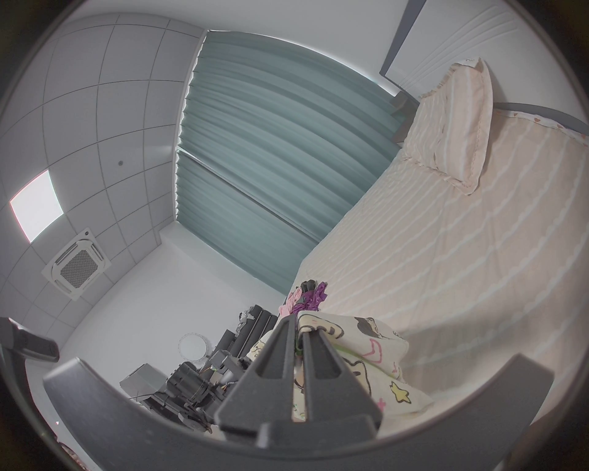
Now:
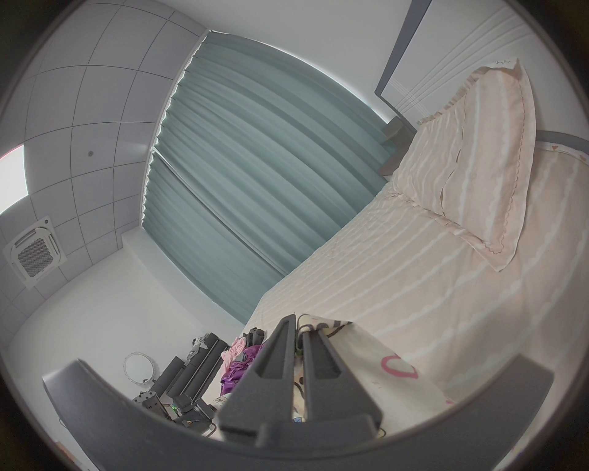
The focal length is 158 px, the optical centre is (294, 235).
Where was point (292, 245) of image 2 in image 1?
[323, 213]
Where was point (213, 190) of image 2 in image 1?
[245, 175]
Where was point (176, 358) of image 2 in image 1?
[227, 331]
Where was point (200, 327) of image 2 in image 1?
[245, 302]
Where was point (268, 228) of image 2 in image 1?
[299, 201]
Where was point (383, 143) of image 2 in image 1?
[393, 114]
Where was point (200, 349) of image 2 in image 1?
[247, 320]
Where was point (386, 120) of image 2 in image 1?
[393, 94]
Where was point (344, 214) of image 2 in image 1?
[365, 179]
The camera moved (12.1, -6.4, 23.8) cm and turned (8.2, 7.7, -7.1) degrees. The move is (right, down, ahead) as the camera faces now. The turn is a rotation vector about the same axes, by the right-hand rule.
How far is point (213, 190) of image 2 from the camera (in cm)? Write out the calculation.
Match in image 1: (245, 175)
Lens distortion: too large to triangulate
Depth by eye ≈ 160.8 cm
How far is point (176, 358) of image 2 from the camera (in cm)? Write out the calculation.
Match in image 1: (227, 331)
Lens distortion: too large to triangulate
Depth by eye ≈ 153.7 cm
